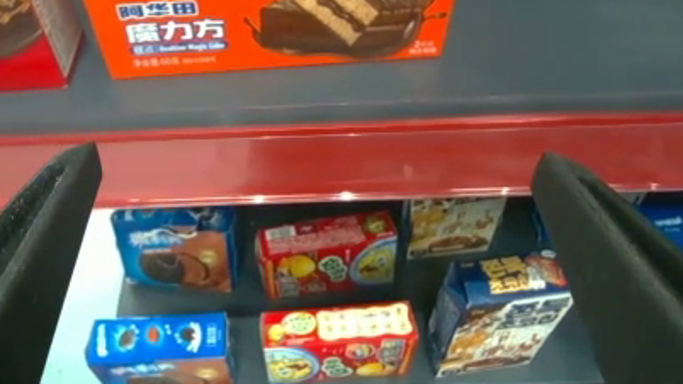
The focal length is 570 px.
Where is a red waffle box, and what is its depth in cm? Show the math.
Position in the image: (330, 254)
Edge pixels: (259, 263), (394, 247)
Apparent size = sqrt((394 - 259)**2 + (263 - 247)**2) = 136 px
Physical size ~ 13.9 cm
Distance from the camera = focal length * physical size / apparent size = 570 * 13.9 / 136 = 58.3 cm
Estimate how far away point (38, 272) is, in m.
0.097
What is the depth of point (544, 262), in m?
0.495
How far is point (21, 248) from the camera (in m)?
0.094
